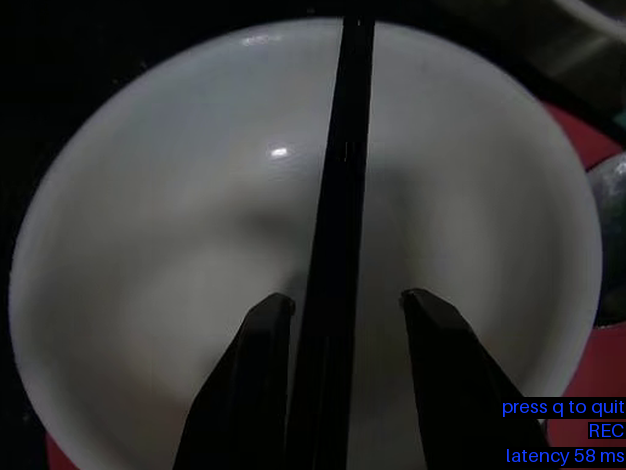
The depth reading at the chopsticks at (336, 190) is 11 centimetres.
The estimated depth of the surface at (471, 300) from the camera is 14 centimetres.
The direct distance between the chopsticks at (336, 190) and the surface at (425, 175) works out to 6 centimetres.
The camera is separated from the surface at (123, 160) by 16 centimetres.
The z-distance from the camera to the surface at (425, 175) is 15 centimetres.
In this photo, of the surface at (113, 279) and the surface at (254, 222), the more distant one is the surface at (254, 222).
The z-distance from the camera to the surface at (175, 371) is 15 centimetres.
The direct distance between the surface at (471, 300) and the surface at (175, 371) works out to 9 centimetres.
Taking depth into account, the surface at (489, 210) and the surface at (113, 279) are 11 centimetres apart.
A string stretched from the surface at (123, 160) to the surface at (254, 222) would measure 5 centimetres.
